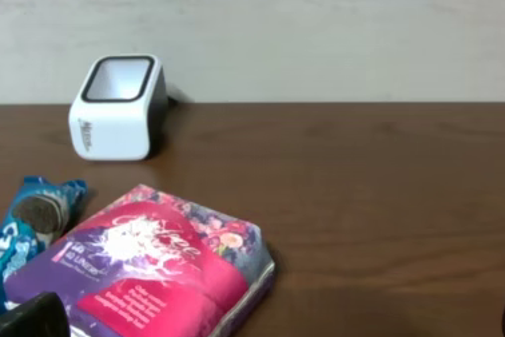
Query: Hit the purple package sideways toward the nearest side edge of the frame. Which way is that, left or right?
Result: left
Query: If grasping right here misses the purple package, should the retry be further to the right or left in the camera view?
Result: left
